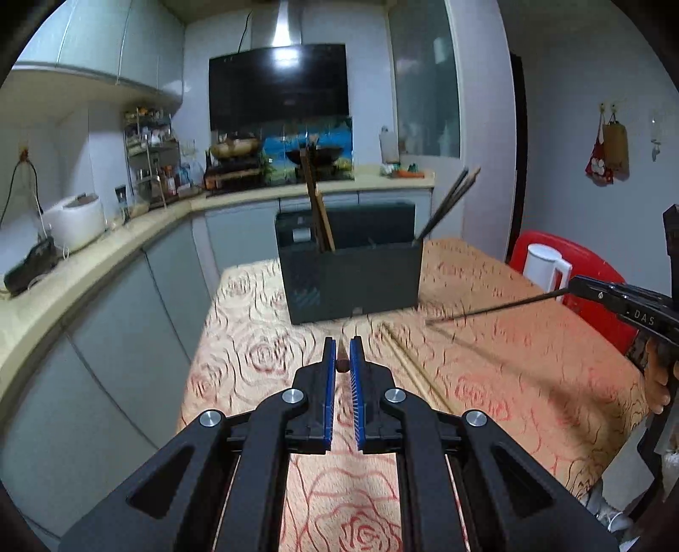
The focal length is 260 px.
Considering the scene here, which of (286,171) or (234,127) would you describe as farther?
(286,171)

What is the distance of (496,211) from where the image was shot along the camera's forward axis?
3.307 feet

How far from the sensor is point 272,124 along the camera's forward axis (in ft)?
4.616

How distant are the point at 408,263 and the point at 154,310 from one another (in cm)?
80.7

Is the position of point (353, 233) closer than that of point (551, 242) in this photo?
Yes

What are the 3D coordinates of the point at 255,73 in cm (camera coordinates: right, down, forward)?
(-49.6, -123.7, 112.8)

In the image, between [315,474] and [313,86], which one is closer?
[315,474]

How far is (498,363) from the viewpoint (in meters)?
0.290

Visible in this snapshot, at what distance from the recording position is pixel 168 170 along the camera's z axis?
120.5 cm

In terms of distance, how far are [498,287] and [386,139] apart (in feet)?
4.541

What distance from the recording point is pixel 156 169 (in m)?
1.082

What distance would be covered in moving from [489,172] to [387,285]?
910mm

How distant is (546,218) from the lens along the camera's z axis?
170.3 centimetres

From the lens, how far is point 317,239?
1.104 feet

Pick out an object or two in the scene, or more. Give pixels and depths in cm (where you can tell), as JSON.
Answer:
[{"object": "black utensil holder", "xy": [352, 283], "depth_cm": 38.0}, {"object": "rice cooker", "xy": [77, 221]}, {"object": "kitchen counter", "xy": [85, 272]}, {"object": "brown chopstick", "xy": [342, 361]}]

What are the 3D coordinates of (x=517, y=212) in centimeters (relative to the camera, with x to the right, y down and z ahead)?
(167.0, -64.4, 196.2)

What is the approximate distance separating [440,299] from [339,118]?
1.499 m

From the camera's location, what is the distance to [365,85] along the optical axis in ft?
4.477
